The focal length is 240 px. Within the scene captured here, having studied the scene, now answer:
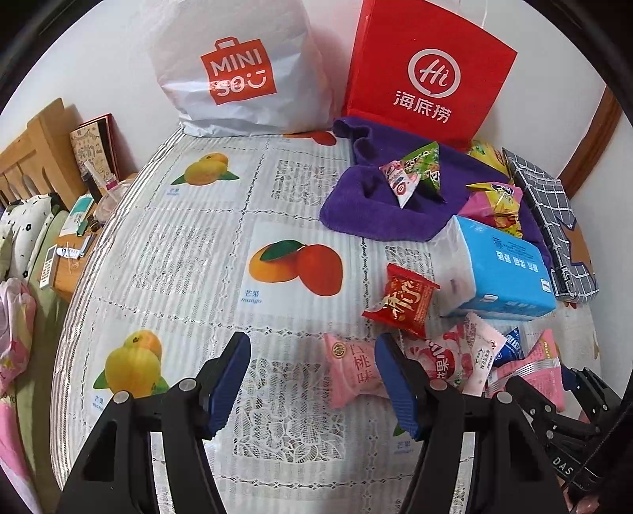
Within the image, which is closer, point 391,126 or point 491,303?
point 491,303

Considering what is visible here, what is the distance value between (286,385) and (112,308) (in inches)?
6.75

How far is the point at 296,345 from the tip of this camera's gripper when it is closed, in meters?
0.053

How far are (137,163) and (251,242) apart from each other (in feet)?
1.915

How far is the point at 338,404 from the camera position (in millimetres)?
141

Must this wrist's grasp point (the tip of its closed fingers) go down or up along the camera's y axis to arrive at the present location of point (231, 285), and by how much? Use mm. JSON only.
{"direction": "up", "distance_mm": 26}

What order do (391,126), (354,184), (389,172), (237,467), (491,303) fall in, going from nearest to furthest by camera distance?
1. (237,467)
2. (491,303)
3. (354,184)
4. (389,172)
5. (391,126)

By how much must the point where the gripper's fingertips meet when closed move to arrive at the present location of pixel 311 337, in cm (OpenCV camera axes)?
(-0.1, 1.3, 5.3)

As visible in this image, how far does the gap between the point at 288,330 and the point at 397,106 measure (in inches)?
13.91

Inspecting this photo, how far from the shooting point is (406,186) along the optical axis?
0.690ft

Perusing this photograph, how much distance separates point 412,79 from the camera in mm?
246

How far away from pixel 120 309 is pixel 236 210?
152 mm

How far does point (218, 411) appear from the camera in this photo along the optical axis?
70mm

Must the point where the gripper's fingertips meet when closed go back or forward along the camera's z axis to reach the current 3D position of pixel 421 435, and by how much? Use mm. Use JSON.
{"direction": "back", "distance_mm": 71}

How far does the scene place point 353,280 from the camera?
0.702ft

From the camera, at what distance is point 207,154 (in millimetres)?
282

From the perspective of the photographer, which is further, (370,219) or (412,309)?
(370,219)

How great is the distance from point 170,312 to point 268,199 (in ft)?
0.495

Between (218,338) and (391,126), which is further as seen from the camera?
(391,126)

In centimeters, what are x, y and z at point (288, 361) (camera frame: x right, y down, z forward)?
(-1.8, 6.4, 17.1)

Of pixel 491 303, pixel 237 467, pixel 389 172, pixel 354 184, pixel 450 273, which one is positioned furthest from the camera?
pixel 389 172

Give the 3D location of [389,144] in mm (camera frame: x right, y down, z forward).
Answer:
(122, -207, 332)

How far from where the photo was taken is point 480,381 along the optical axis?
16.2cm

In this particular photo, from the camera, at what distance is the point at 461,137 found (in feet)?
0.999

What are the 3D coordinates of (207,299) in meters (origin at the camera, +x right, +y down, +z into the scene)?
(-0.087, 0.021, 0.186)

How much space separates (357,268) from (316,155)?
0.182 meters

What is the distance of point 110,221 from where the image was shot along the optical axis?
0.212 meters
